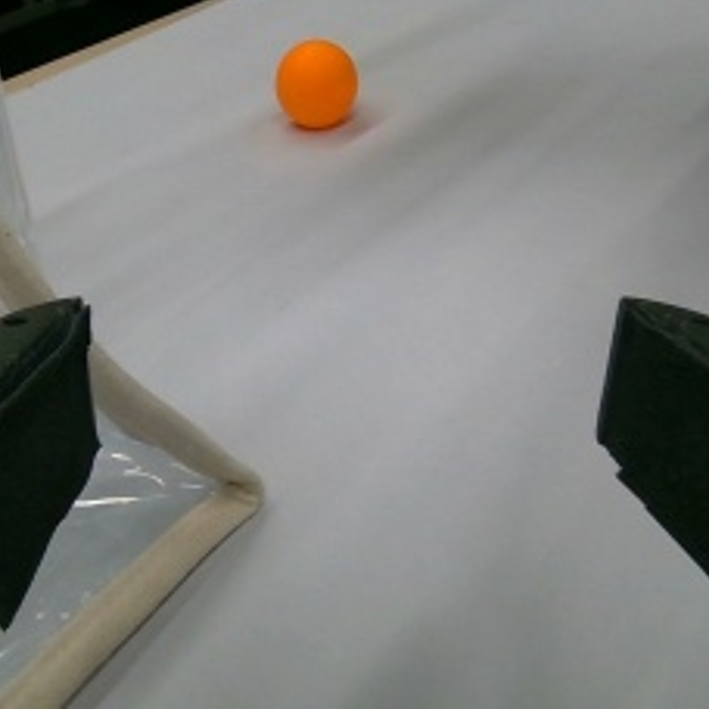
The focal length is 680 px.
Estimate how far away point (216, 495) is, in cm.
17.3
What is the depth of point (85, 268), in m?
0.265
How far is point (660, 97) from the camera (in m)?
0.325
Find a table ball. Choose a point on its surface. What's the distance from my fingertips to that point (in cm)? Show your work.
Where the fingertips would meet: at (361, 348), depth ~ 11.2 cm
Table ball: at (315, 82), depth ~ 31.4 cm
Forward = object depth - fingertip depth = 31.4 - 11.2 = 20.2 cm
Right of the fingertips ~ -0.3 cm
Down from the fingertips ~ -12.0 cm
Straight-line distance = sqrt(forward**2 + right**2 + down**2) = sqrt(20.2**2 + (-0.3)**2 + (-12.0)**2) = 23.5 cm
